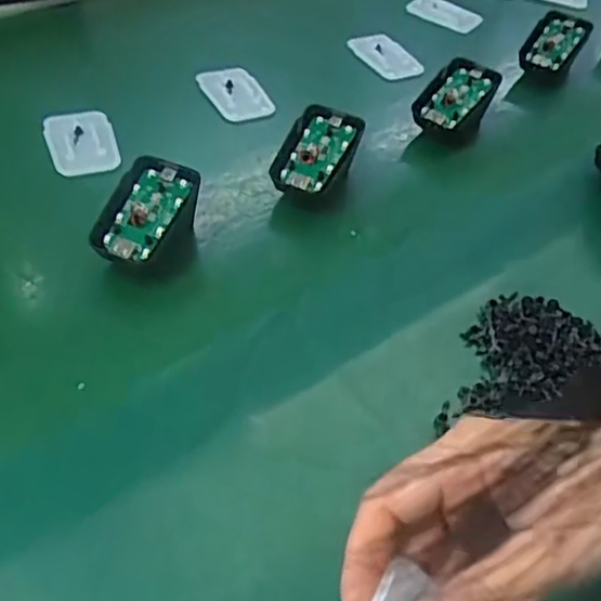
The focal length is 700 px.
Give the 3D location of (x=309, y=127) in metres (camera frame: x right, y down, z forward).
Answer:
(0.006, -0.118, 0.476)

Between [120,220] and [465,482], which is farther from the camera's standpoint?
[120,220]

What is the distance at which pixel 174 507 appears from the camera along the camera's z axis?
31.5cm

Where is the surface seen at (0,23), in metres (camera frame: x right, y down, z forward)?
(-0.254, -0.235, 0.593)

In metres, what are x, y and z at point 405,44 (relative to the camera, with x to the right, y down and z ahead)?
(0.094, -0.229, 0.629)

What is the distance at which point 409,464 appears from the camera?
9.35 inches

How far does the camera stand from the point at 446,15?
26.49 inches

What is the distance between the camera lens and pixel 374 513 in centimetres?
23.4

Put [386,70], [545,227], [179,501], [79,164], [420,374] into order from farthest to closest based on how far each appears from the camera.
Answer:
[386,70]
[545,227]
[79,164]
[420,374]
[179,501]

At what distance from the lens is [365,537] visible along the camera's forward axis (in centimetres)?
23.1

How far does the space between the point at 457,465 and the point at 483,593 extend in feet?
0.133

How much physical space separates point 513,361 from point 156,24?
0.457 m

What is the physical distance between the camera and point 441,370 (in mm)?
376

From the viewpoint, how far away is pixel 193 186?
1.355 feet

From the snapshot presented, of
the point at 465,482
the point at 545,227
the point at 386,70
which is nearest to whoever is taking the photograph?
the point at 465,482

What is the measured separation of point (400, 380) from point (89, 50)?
1.498ft

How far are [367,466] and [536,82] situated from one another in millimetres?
420

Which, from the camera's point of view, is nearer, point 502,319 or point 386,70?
point 502,319

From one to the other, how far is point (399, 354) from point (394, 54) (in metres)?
0.342

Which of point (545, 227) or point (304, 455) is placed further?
point (545, 227)

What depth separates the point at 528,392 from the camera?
0.367m

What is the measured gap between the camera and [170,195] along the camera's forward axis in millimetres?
410

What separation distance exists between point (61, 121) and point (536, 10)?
508 millimetres
